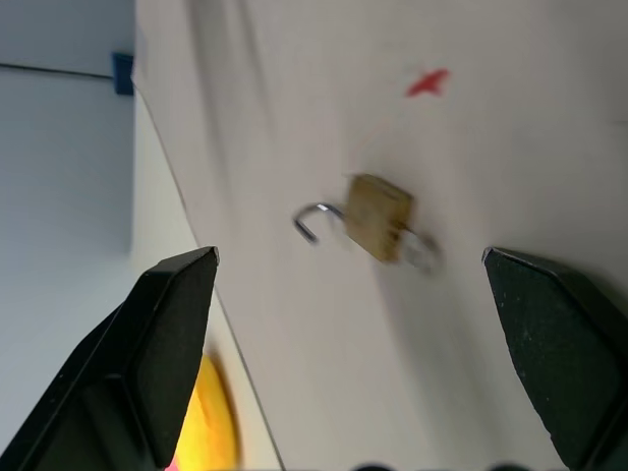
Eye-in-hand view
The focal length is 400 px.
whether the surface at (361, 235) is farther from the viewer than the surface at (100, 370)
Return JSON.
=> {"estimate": true}
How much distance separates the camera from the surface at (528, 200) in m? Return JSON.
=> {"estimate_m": 0.089}
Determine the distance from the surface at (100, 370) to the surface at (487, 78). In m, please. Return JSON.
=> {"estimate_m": 0.098}
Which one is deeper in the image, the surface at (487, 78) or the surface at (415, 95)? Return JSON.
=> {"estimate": "surface at (415, 95)"}
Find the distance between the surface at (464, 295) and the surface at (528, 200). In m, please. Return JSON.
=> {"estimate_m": 0.030}
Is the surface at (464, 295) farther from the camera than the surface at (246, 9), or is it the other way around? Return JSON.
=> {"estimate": "surface at (246, 9)"}
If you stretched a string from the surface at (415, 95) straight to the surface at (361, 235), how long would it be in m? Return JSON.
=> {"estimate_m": 0.046}
